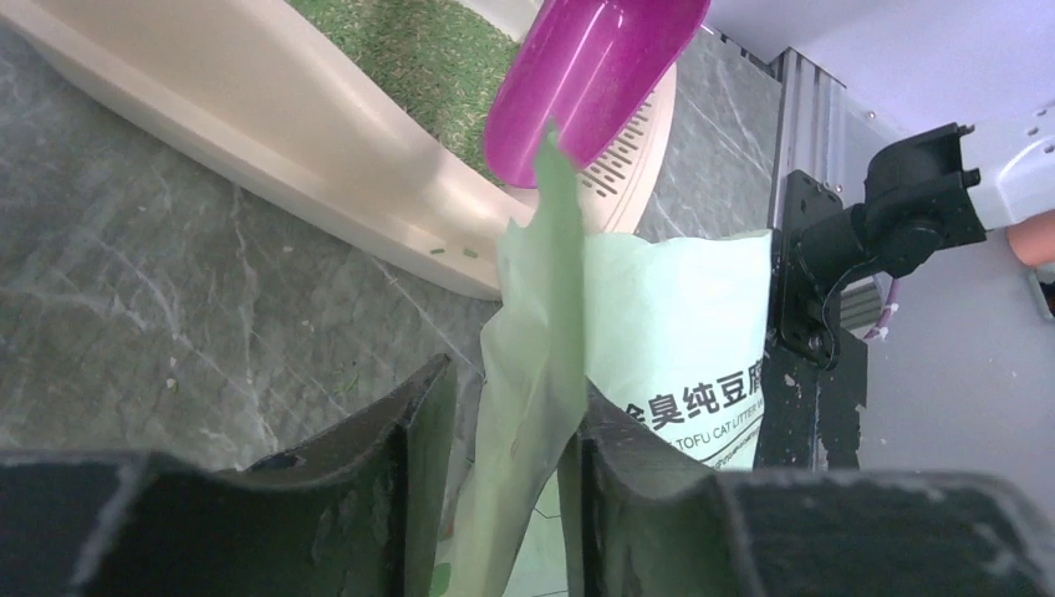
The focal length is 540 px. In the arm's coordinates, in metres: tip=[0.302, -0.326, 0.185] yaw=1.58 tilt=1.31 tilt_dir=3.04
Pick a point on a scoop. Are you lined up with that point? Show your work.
Scoop: pixel (602, 46)
Spot straight below the gripper: (389, 444)
Error right in the image ≈ 0.038 m
Error up in the image ≈ 0.137 m
Image right, in the arm's axes = (cos(yaw), sin(yaw)) = (cos(1.58), sin(1.58)) = (-0.009, 1.000)
Image up, in the arm's axes = (-sin(yaw), cos(yaw)) = (-1.000, -0.009)
Move = error right * image right + error up * image up = 0.038 * (-0.009, 1.000) + 0.137 * (-1.000, -0.009) = (-0.137, 0.037) m
Target = tip + move = (0.302, -0.326) + (-0.137, 0.037) = (0.165, -0.289) m
Distance to move = sqrt((-0.137)^2 + 0.037^2) = 0.142 m
Lined up (within 0.02 m)? 0.142 >= 0.02, so no
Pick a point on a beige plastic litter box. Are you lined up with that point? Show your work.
Beige plastic litter box: pixel (218, 71)
Spot straight below the gripper: (389, 444)
Error right in the image ≈ -0.103 m
Error up in the image ≈ 0.127 m
Image right, in the arm's axes = (cos(yaw), sin(yaw)) = (cos(1.58), sin(1.58)) = (-0.009, 1.000)
Image up, in the arm's axes = (-sin(yaw), cos(yaw)) = (-1.000, -0.009)
Move = error right * image right + error up * image up = -0.103 * (-0.009, 1.000) + 0.127 * (-1.000, -0.009) = (-0.126, -0.104) m
Target = tip + move = (0.302, -0.326) + (-0.126, -0.104) = (0.176, -0.430) m
Distance to move = sqrt((-0.126)^2 + (-0.104)^2) = 0.163 m
Lined up (within 0.02 m)? 0.163 >= 0.02, so no
